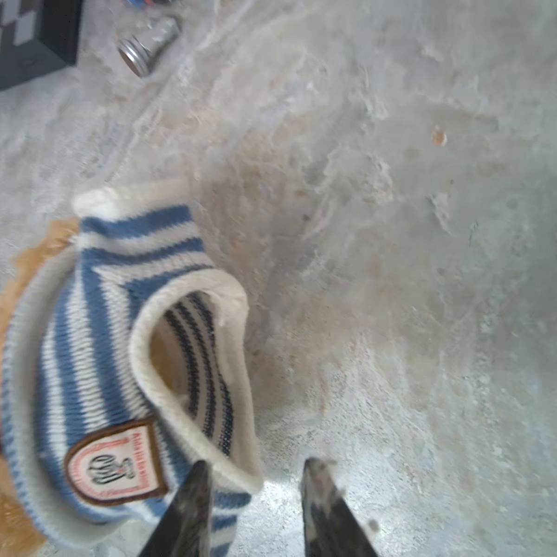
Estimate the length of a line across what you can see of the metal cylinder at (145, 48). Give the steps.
Real size ≈ 5.5 cm
Opposite edges: (126, 63), (179, 25)
Size in the image = √((179 - 126)² + (63 - 25)²) = 65 px
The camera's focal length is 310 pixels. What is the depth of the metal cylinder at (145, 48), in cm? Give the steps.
Depth = focal length · real size / size in the image = 310 · 5.5 / 65 = 26.2 cm
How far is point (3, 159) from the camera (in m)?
0.37
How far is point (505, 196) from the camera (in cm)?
16.9
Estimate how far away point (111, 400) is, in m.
0.12
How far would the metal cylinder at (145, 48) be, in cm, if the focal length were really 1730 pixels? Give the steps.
Depth = focal length · real size / size in the image = 1730 · 5.5 / 65 = 146.4 cm
